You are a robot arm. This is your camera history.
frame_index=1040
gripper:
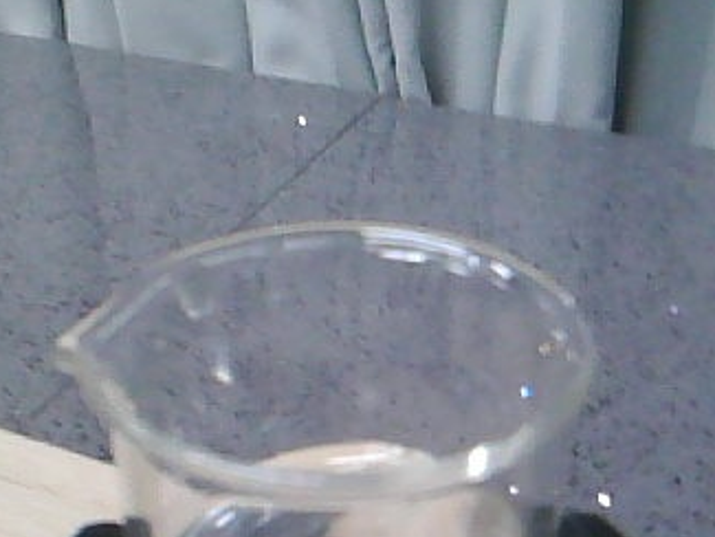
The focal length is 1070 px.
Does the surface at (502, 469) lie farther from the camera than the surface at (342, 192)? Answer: no
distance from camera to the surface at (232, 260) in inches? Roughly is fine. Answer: 5
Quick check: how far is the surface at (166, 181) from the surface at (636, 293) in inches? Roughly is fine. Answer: 8
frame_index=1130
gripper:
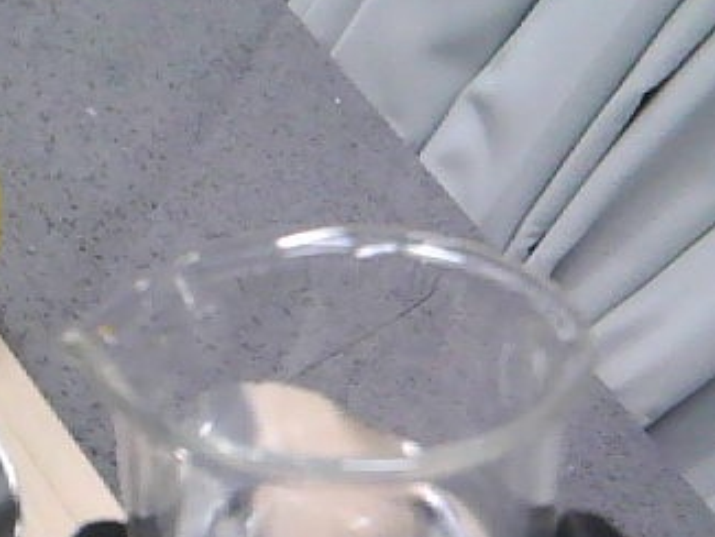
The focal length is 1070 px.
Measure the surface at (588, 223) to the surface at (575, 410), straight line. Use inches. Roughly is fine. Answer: 4
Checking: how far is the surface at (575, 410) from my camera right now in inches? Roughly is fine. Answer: 22
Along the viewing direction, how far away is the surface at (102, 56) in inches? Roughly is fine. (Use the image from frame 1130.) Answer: 20
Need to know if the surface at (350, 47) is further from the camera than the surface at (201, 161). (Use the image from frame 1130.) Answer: yes
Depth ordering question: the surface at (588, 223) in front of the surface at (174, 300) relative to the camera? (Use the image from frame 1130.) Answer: no
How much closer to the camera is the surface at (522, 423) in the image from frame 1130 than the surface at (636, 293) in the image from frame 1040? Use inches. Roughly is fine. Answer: 12
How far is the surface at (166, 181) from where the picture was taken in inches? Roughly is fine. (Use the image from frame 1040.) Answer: 19
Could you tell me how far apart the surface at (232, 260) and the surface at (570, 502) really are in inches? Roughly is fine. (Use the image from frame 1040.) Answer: 8
